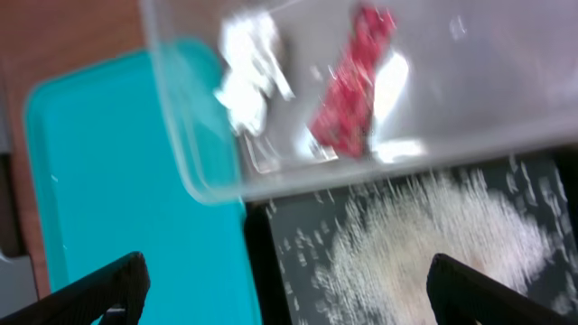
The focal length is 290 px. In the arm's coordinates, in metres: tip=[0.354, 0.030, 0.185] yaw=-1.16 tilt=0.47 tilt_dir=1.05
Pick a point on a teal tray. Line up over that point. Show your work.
Teal tray: at (119, 208)
Where the gripper would land: (345, 187)
Offset right in the picture ≈ -0.279 m
Offset up in the picture ≈ -0.041 m
Picture right, in the arm's axes = (cos(yaw), sin(yaw)) = (cos(-1.16), sin(-1.16)) = (0.399, -0.917)
Picture up, in the arm's axes = (-sin(yaw), cos(yaw)) = (0.917, 0.399)
Move = offset right * picture right + offset up * picture up = -0.279 * (0.399, -0.917) + (-0.041) * (0.917, 0.399) = (-0.149, 0.239) m
Target = tip + move = (0.354, 0.030) + (-0.149, 0.239) = (0.205, 0.269) m
Length of the move = sqrt((-0.149)^2 + 0.239^2) = 0.282 m
Lined up to begin with (within 0.02 m)? 0.282 >= 0.02, so no
